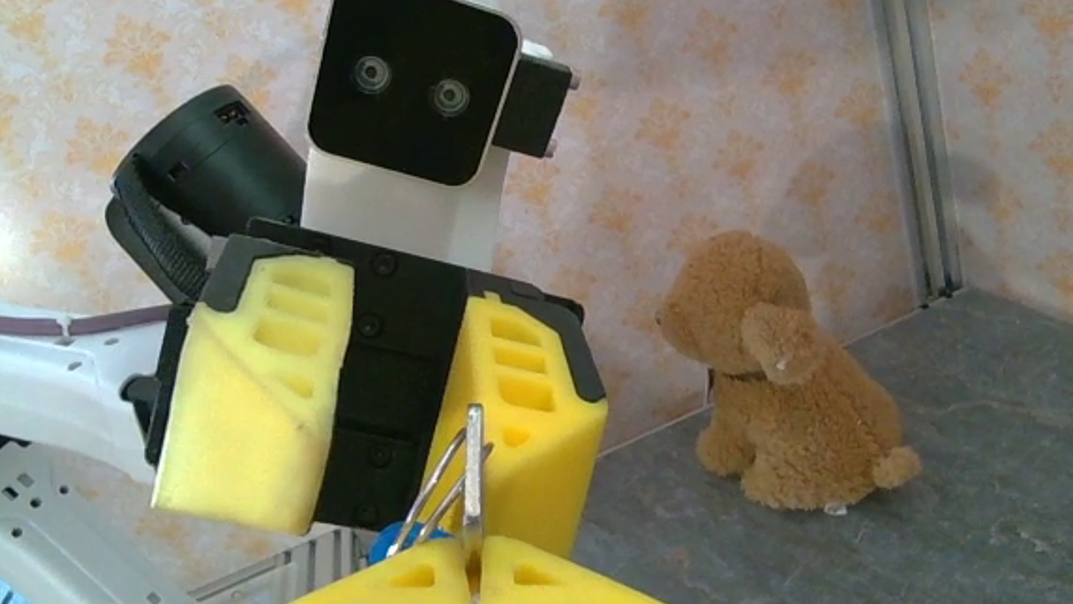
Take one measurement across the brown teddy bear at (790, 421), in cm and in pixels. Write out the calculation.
Real size ≈ 22.5 cm
Opposite edges: (681, 270), (850, 504)
Size in pixels = sqrt((850 - 681)^2 + (504 - 270)^2) = 289 px
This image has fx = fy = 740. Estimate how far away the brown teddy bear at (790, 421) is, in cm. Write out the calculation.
Depth = focal length * real size / size in pixels = 740 * 22.5 / 289 = 57.6 cm
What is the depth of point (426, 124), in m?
0.168
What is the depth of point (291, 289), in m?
0.137
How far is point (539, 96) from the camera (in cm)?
17.2
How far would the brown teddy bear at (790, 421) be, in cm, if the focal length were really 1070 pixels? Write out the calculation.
Depth = focal length * real size / size in pixels = 1070 * 22.5 / 289 = 83.3 cm
